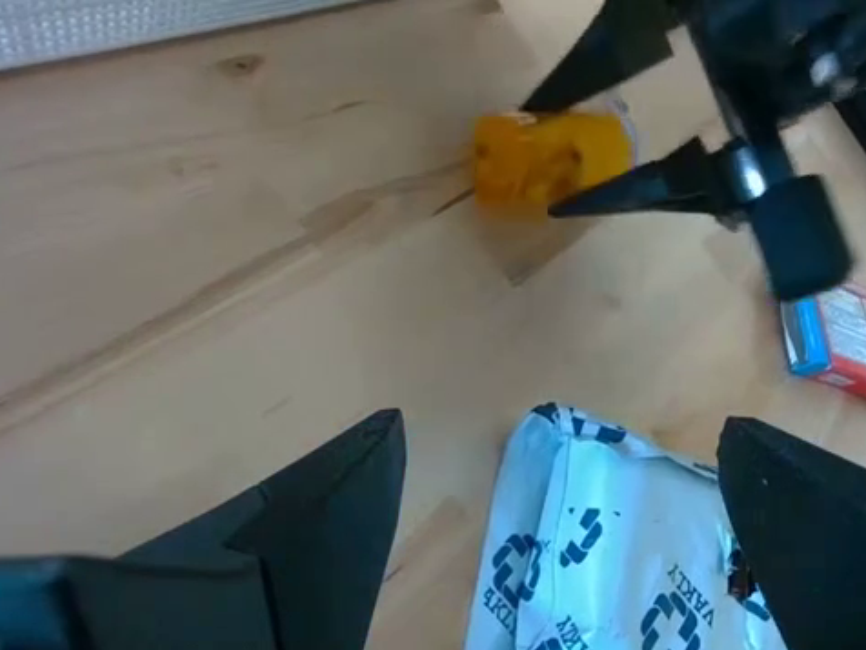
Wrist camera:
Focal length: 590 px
Am I right that the bottle is wider than 90 mm? Answer: No.
How far from the camera would you say the bottle is? Use a full sentence. Answer: The bottle is at a depth of 243 mm.
longest dimension the bottle
Use a full sentence. Answer: The longest visible dimension of the bottle is 70 mm.
